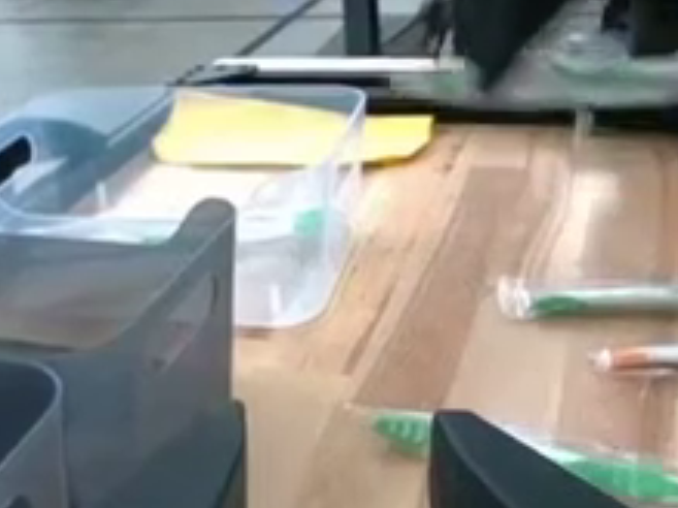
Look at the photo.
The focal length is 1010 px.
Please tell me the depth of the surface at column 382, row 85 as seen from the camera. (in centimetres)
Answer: 86.5
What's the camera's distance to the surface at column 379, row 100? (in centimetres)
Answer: 81.3
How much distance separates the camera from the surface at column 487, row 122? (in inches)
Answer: 31.0
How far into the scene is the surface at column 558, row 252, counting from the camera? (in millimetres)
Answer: 563
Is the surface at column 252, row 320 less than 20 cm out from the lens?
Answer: no
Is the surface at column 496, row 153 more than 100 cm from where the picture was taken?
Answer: no
